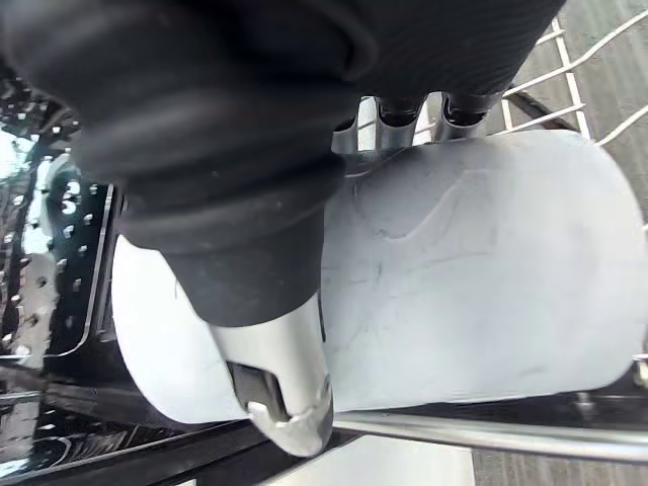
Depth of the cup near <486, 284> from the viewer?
82 mm
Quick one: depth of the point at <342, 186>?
77 mm
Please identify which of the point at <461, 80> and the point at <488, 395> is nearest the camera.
the point at <461, 80>
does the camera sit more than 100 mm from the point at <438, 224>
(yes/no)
no
